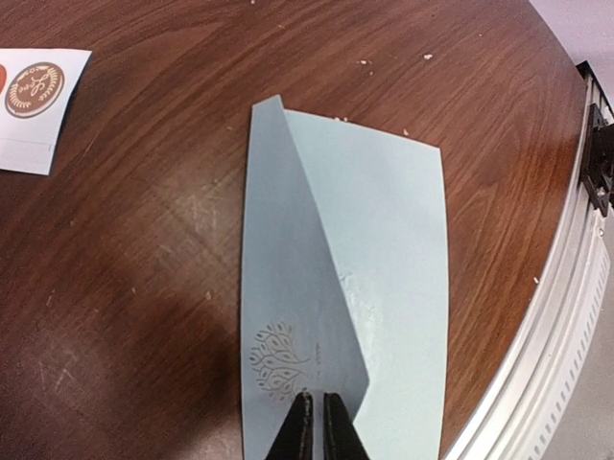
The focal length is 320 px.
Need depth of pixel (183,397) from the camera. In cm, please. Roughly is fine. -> 11
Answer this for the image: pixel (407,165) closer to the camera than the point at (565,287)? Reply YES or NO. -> YES.
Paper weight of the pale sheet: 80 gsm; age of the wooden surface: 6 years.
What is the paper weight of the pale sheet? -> 80 gsm
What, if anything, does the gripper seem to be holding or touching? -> Possibly the pale folded paper
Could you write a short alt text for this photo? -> A pale, partly folded sheet with a leafy branch design lies on a dark wooden surface near a gripper.
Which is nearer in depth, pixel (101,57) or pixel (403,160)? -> pixel (101,57)
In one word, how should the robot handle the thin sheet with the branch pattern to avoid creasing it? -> Gently
